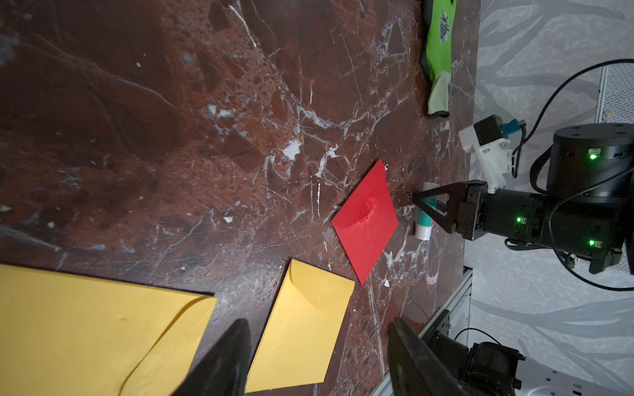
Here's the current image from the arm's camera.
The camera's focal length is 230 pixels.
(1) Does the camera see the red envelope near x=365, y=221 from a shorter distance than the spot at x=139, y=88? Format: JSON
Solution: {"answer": false}
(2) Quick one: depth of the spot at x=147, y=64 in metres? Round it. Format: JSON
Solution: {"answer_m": 0.13}
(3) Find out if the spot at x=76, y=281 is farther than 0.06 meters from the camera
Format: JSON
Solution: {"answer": true}
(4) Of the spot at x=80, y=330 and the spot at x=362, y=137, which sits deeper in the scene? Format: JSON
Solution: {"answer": "spot at x=362, y=137"}
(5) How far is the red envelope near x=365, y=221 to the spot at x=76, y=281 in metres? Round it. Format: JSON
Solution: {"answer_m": 0.25}
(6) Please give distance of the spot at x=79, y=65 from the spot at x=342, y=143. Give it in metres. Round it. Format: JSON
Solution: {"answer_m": 0.20}
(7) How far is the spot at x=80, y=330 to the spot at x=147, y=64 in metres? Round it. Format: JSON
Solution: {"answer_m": 0.14}
